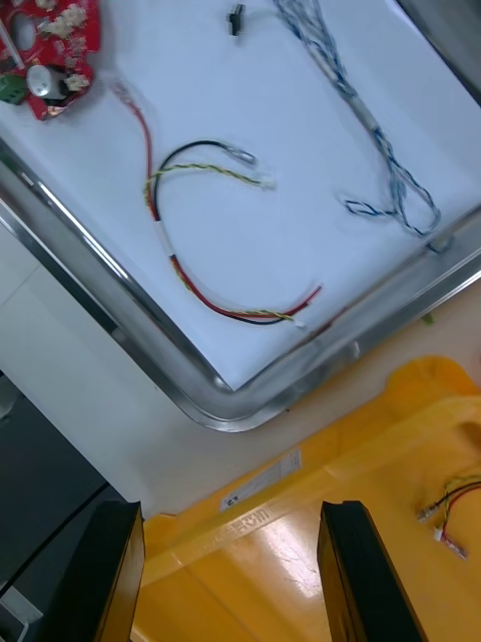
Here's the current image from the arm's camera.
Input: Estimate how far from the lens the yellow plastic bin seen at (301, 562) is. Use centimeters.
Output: 32.4 centimeters
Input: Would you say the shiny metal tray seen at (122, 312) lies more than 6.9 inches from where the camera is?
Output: Yes
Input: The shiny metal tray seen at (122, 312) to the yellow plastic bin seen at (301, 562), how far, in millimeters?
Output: 251 millimeters
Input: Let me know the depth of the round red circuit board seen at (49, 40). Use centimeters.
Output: 21.9 centimeters
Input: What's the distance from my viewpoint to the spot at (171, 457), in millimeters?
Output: 320 millimeters
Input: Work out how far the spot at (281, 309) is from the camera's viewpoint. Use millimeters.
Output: 255 millimeters
